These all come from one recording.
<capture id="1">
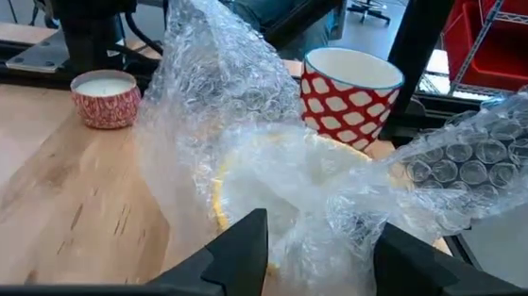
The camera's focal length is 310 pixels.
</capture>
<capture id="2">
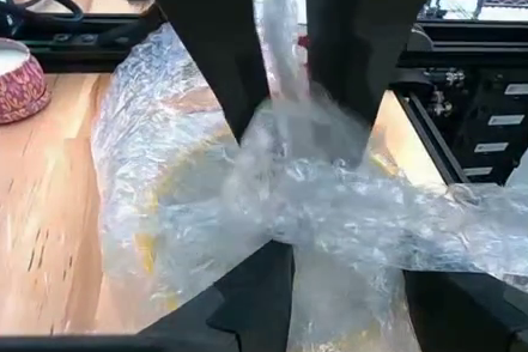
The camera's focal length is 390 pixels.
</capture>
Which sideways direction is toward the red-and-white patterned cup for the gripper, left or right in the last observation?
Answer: left
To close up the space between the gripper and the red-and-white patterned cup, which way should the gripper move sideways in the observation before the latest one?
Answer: right
